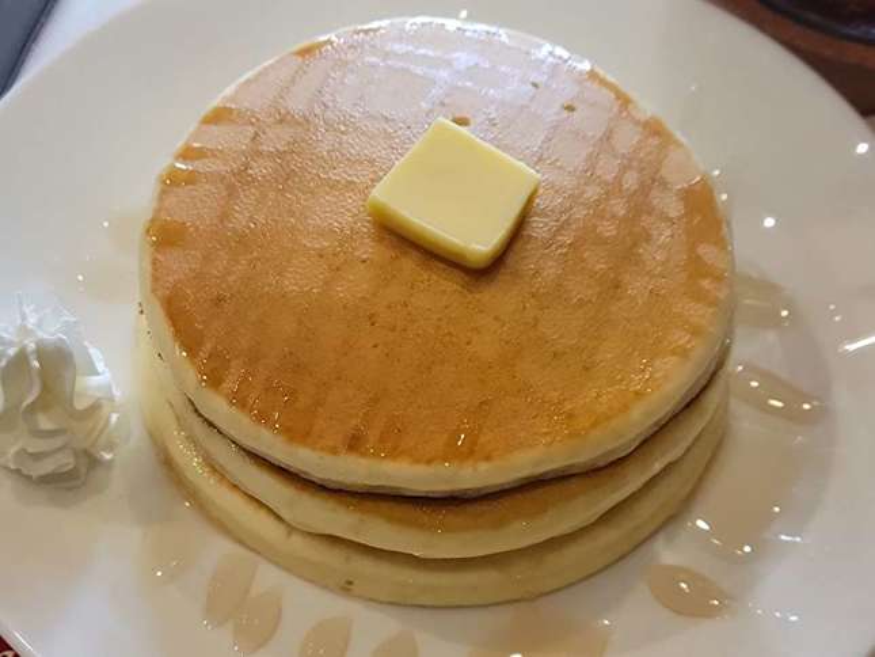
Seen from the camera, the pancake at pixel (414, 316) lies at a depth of 0.337 m.
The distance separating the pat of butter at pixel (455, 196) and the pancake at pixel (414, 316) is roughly 0.029 m.
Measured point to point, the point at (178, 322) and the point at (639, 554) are 0.110 m apart.
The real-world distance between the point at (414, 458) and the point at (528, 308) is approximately 0.042 m.
